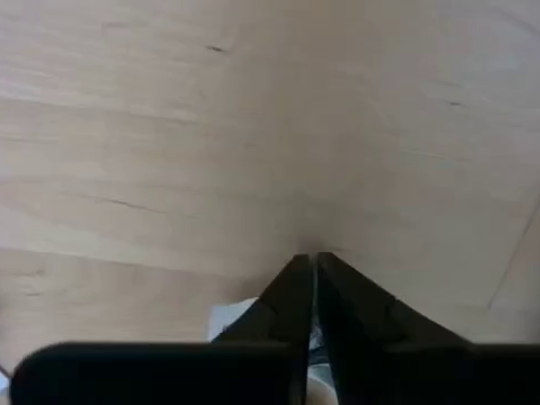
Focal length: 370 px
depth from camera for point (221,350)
1.4 inches
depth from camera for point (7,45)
3.5 inches
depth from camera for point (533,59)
3.3 inches
